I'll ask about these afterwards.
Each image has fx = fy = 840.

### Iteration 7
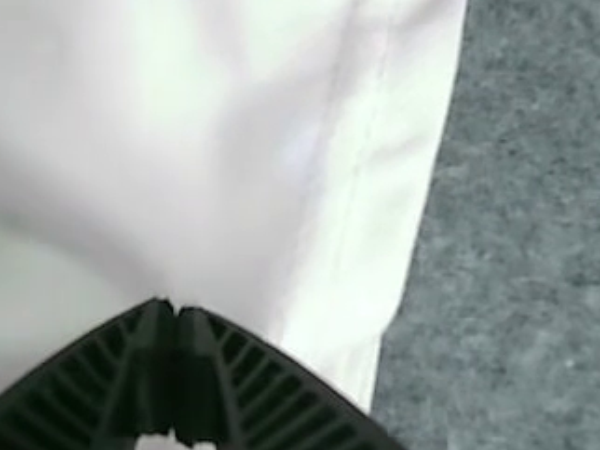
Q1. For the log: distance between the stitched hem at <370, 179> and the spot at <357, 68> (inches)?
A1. 0.8 inches.

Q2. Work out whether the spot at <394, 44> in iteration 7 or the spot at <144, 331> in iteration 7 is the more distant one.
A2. The spot at <394, 44> in iteration 7.

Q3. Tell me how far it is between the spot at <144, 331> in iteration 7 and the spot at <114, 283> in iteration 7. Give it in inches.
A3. 1.1 inches.


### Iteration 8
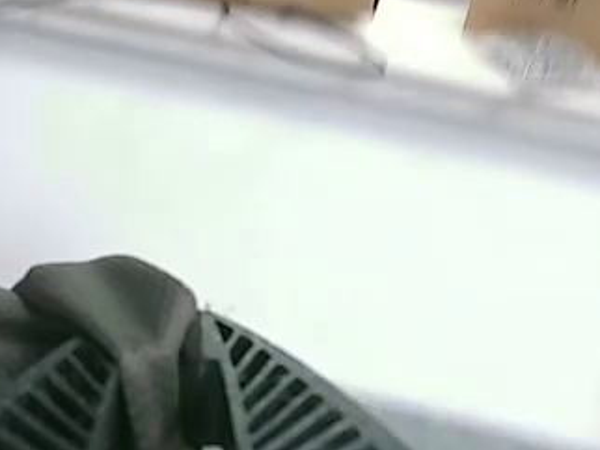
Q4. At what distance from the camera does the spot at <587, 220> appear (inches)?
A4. 19.8 inches.

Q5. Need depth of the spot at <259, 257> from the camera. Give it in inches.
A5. 22.1 inches.

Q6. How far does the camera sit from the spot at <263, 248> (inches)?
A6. 21.9 inches.

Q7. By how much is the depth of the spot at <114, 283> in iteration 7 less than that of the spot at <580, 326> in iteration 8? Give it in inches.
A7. 15.5 inches.


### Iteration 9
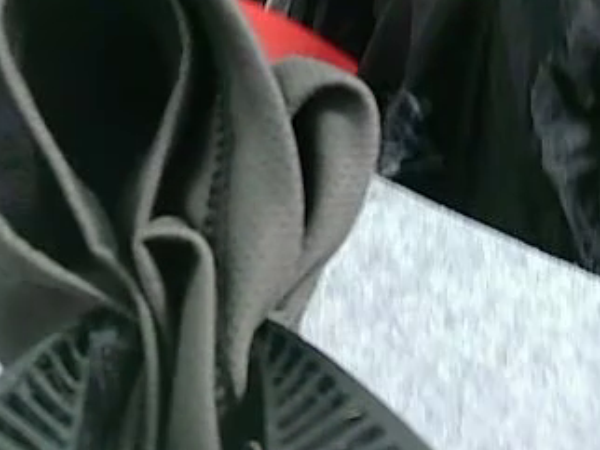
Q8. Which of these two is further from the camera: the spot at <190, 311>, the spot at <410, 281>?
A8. The spot at <410, 281>.

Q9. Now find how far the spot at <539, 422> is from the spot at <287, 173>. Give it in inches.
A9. 11.2 inches.

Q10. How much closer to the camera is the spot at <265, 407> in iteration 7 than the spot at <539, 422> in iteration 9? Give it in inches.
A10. 10.6 inches.

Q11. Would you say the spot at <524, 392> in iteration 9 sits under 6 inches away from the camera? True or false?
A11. False.

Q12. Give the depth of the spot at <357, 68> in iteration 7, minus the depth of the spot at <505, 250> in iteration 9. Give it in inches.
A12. -10.2 inches.

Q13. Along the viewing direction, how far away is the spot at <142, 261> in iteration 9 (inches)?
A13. 4.6 inches.

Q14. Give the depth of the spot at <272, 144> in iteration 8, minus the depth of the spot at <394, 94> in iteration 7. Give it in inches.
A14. 14.5 inches.

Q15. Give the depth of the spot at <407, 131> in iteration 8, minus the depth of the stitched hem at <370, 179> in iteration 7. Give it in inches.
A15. 13.8 inches.

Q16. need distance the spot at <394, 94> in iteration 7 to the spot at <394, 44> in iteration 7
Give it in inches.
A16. 0.4 inches.

